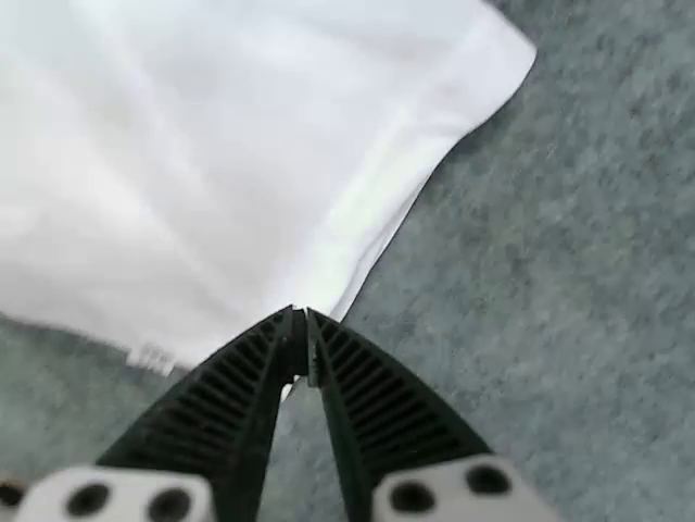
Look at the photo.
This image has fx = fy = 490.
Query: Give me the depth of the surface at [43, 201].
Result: It's about 164 mm away.
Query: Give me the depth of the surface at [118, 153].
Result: It's about 156 mm away.
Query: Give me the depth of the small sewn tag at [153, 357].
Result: It's about 194 mm away.
